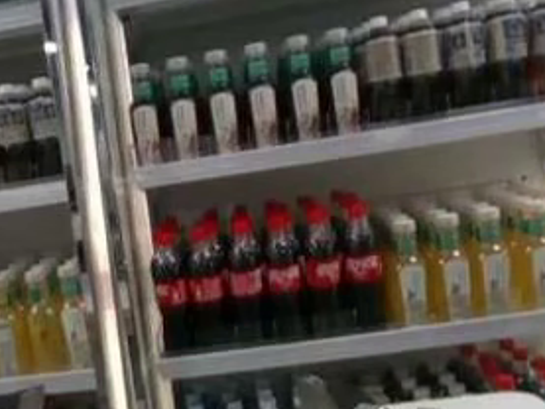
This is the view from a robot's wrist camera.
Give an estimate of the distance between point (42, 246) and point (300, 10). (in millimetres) Estimated: 795 millimetres.
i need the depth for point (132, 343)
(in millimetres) Maybe 1128 millimetres.
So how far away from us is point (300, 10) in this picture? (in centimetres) Roughly 147.0 centimetres.
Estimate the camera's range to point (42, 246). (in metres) It's roughly 1.498 metres from the lens.
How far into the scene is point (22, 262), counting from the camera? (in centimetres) It's roughly 133.9 centimetres from the lens.
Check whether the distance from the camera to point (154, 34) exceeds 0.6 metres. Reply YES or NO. YES
